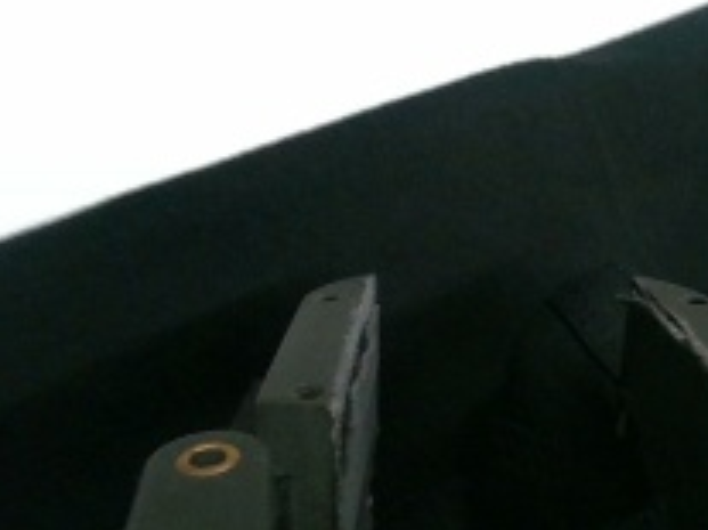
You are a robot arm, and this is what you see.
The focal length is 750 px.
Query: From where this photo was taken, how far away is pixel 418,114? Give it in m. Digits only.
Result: 0.160
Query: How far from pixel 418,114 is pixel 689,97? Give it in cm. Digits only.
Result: 9.3
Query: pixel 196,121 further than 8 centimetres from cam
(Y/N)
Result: Y
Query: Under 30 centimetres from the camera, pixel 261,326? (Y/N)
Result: Y
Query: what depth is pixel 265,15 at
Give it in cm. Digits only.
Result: 17.0
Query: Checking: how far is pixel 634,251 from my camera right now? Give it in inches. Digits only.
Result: 6.7
